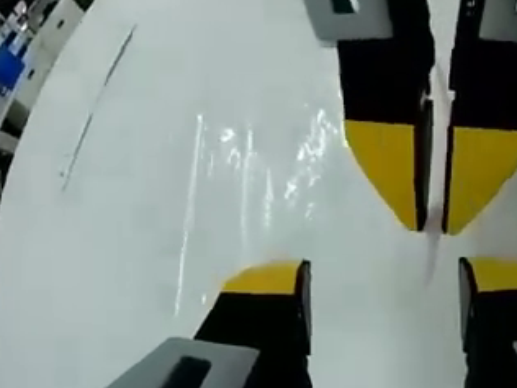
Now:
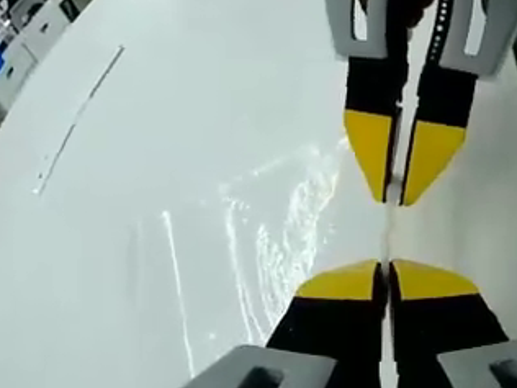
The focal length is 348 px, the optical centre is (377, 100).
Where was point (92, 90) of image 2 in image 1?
[105, 81]
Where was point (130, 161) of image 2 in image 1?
[145, 153]
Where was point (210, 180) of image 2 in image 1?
[228, 169]
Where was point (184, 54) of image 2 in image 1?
[194, 31]
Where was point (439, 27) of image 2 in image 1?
moved
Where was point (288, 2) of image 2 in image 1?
out of view
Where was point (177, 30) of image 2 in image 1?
[186, 6]
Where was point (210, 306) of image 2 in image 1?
hidden
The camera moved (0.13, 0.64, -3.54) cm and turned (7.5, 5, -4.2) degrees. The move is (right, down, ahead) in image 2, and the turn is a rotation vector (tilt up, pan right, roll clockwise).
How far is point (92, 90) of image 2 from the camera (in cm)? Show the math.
Same point in image 1: (105, 81)
Lens distortion: too large to triangulate
Depth ≈ 41.7 cm
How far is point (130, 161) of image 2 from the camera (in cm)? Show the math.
Same point in image 1: (145, 153)
Lens distortion: too large to triangulate
Depth ≈ 28.8 cm
